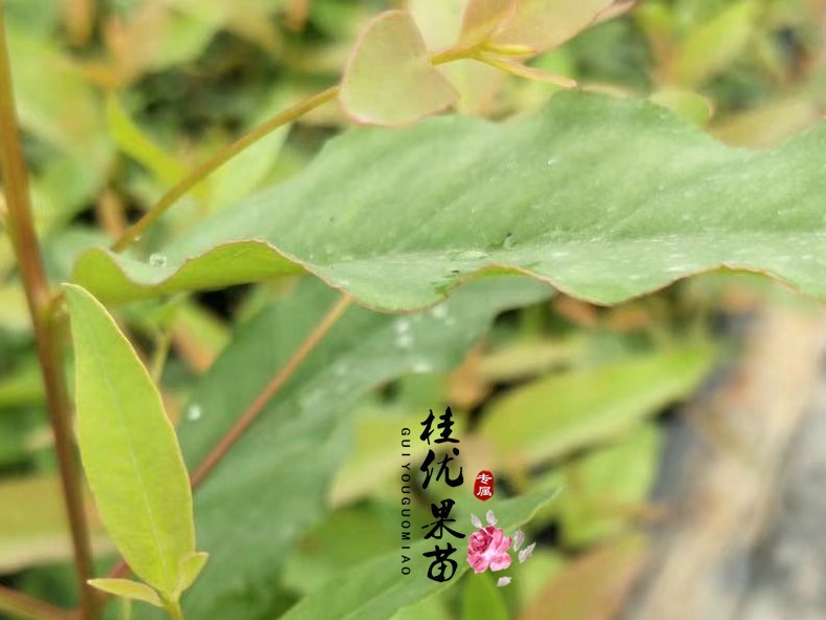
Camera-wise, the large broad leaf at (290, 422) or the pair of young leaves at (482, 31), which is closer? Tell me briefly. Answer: The pair of young leaves, I think.
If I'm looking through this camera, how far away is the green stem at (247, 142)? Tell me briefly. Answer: Depth: 23.4 cm.
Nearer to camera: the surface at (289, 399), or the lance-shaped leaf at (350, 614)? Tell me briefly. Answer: The lance-shaped leaf at (350, 614) is closest.
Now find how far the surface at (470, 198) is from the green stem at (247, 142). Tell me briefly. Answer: roughly 3.8 cm
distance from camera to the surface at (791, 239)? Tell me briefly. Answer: Roughly 22.6 cm.
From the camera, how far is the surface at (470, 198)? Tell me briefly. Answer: Close to 25.1 cm.
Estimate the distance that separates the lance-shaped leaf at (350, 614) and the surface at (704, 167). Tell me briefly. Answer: roughly 8.8 cm
